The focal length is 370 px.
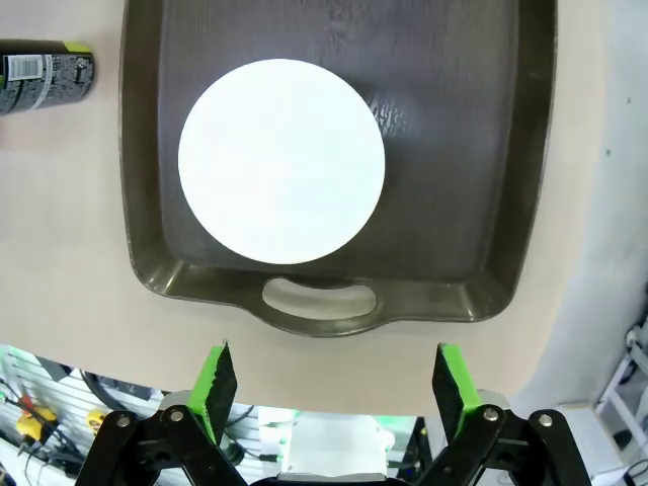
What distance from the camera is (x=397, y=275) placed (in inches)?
10.81

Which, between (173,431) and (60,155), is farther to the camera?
(60,155)

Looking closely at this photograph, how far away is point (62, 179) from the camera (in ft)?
0.839

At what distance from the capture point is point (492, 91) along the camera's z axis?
21.8 centimetres

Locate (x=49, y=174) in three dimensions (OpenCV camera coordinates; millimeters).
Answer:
(-249, -68, 255)

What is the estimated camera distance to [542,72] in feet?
0.640

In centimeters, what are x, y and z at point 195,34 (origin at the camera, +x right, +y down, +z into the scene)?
(-9.1, -14.8, 21.0)

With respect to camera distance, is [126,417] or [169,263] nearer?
[126,417]

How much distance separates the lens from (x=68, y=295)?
0.987 feet

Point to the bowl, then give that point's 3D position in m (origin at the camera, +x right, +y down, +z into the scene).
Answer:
(282, 175), at (-0.025, -0.040, 0.192)

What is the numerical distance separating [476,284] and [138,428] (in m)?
0.251

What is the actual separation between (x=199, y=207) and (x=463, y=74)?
0.188 m

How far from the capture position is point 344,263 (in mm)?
272

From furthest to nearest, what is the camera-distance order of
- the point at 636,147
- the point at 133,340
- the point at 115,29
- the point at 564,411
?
1. the point at 564,411
2. the point at 636,147
3. the point at 133,340
4. the point at 115,29

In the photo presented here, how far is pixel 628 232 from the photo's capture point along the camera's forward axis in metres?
1.178

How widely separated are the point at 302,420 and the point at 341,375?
0.244 metres

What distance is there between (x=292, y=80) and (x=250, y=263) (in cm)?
14.7

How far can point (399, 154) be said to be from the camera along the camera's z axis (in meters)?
0.239
